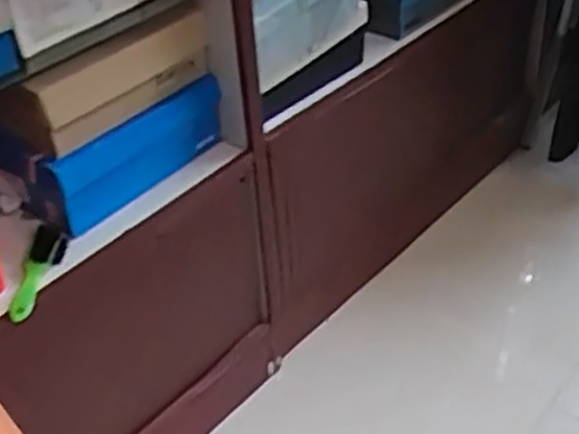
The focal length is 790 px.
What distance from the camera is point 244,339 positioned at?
1416mm

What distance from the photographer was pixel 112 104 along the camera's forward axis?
1.16 m

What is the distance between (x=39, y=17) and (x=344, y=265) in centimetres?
89.5

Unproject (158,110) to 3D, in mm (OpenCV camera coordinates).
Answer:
(-196, -159, 1179)

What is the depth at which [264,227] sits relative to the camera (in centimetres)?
136.2

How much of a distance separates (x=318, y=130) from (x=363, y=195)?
197 mm

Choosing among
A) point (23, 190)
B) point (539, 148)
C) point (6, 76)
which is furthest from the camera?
point (539, 148)

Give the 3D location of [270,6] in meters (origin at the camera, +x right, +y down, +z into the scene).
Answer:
(-0.029, -0.329, 1.243)

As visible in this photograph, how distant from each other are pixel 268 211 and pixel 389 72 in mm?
435

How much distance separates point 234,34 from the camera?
1147 millimetres

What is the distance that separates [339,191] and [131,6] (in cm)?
69.6

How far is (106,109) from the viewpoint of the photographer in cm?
116.1

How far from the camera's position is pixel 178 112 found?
46.78 inches

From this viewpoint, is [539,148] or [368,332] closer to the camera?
[368,332]

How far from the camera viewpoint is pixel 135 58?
1150 mm

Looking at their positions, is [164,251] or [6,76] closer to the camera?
[6,76]

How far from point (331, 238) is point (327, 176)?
0.427 feet

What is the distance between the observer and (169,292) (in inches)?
48.11

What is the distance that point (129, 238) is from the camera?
1206mm

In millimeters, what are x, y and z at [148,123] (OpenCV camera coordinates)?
(-210, -139, 1180)

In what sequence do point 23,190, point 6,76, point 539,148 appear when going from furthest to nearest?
point 539,148 > point 23,190 > point 6,76

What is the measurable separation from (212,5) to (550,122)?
1.18m

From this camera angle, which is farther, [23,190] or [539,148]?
[539,148]
